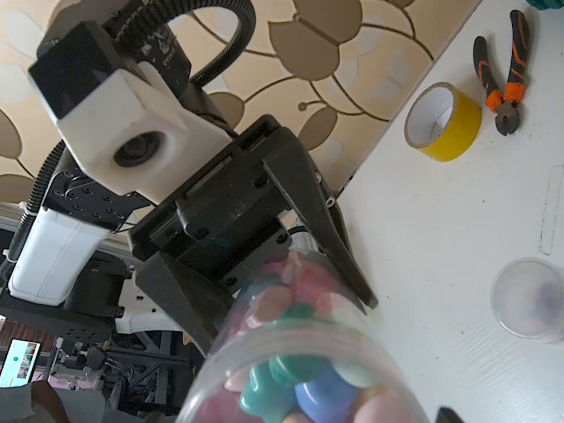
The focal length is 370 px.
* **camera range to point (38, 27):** 576 millimetres
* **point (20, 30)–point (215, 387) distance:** 682 millimetres
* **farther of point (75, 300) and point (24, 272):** Point (75, 300)
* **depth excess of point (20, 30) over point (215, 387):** 489 millimetres
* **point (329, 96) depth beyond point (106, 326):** 251 millimetres
